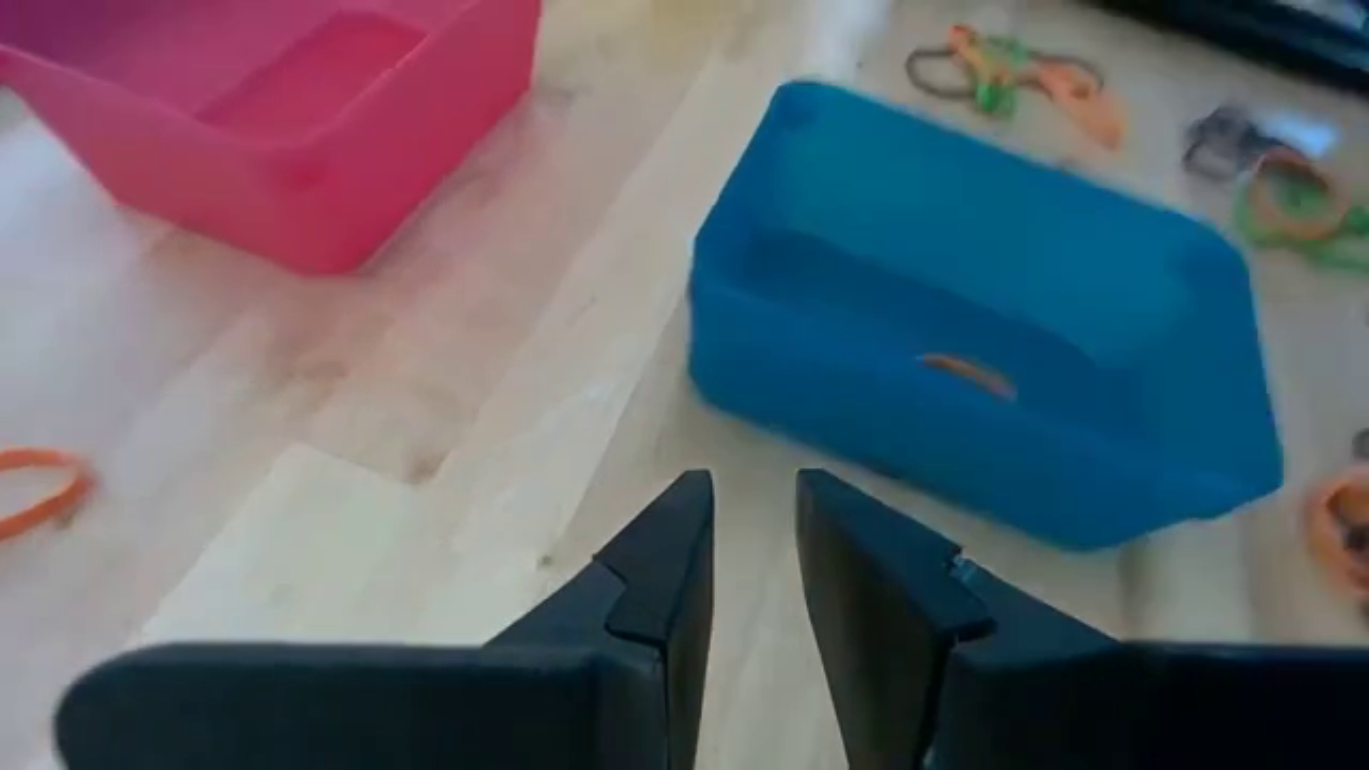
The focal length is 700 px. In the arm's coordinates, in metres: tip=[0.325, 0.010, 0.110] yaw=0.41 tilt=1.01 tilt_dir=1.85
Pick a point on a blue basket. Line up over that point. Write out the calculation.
Blue basket: at (972, 319)
Where the gripper would land: (646, 695)
Offset right in the image ≈ 0.138 m
Offset up in the image ≈ 0.158 m
Image right, in the arm's axes = (cos(yaw), sin(yaw)) = (cos(0.41), sin(0.41)) = (0.917, 0.399)
Image up, in the arm's axes = (-sin(yaw), cos(yaw)) = (-0.399, 0.917)
Move = offset right × image right + offset up × image up = 0.138 × (0.917, 0.399) + 0.158 × (-0.399, 0.917) = (0.064, 0.200) m
New position = tip + move = (0.325, 0.010) + (0.064, 0.200) = (0.389, 0.210) m
Length of the move = √(0.064² + 0.200²) = 0.210 m
Already lined up (within 0.02 m)? 0.210 ≥ 0.02, so no
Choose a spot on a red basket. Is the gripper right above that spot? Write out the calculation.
Red basket: at (268, 118)
Where the gripper would land: (646, 695)
Offset right in the image ≈ -0.179 m
Offset up in the image ≈ 0.230 m
Image right, in the arm's axes = (cos(yaw), sin(yaw)) = (cos(0.41), sin(0.41)) = (0.917, 0.399)
Image up, in the arm's axes = (-sin(yaw), cos(yaw)) = (-0.399, 0.917)
Move = offset right × image right + offset up × image up = -0.179 × (0.917, 0.399) + 0.230 × (-0.399, 0.917) = (-0.256, 0.139) m
New position = tip + move = (0.325, 0.010) + (-0.256, 0.139) = (0.069, 0.149) m
Length of the move = √((-0.256)² + 0.139²) = 0.291 m
Lined up (within 0.02 m)? 0.291 ≥ 0.02, so no
